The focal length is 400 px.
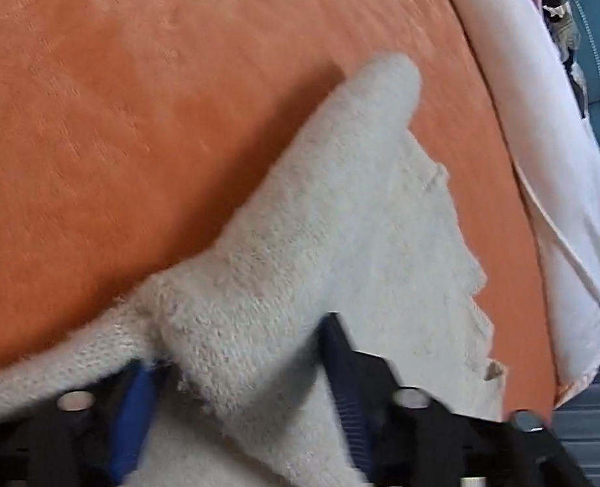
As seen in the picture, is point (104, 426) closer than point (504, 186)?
Yes

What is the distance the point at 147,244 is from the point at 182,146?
0.035m

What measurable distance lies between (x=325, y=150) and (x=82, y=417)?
11.6 centimetres

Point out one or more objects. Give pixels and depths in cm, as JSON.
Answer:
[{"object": "orange blanket", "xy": [49, 23], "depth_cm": 8.7}]

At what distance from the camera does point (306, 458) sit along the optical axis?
12.2cm

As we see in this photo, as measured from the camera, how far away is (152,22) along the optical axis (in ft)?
0.381

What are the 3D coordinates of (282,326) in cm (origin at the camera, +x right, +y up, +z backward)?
(-0.4, -2.3, -10.8)

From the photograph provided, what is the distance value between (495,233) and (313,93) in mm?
379

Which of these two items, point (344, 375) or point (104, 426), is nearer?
point (104, 426)

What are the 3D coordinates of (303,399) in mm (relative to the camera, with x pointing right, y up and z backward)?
(2, -48, -118)

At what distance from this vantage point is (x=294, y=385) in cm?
11.3

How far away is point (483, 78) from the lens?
2.001 feet

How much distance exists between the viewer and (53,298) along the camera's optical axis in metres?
0.088

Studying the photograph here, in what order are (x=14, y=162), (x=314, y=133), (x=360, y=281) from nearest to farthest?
(x=14, y=162), (x=314, y=133), (x=360, y=281)

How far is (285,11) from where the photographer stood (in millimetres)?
176

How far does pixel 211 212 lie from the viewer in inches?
5.16

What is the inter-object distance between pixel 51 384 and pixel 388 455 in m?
0.074

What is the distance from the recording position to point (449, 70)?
1.357 ft
